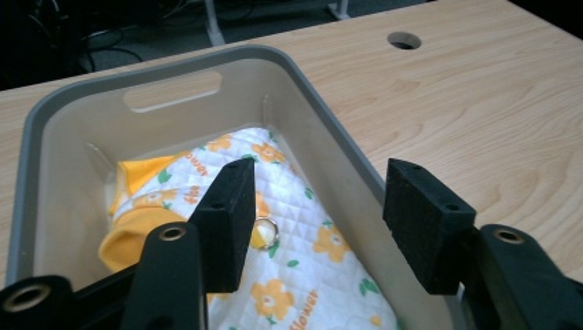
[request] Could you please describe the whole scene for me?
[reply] A beige plastic bin with a grey rim sits on a light wood-grain table, holding a white quilted cloth with orange flowers and green leaves, along with some yellow fabric. Two black gripper fingers reach into view from the bottom of the picture. Behind the table, some cables and pale legs of furniture can be seen in a darker area.
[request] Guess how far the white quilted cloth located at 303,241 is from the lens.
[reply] 8.4 inches
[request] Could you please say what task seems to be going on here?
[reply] The gripper seems to be about to pick up fabric from the bin or to have just placed it there.
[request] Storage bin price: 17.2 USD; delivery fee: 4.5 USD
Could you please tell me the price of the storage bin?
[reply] The storage bin costs 17.2 USD.
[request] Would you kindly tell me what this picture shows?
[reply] The picture shows a black gripper over a plastic bin containing floral and yellow fabric on a wooden-looking table.
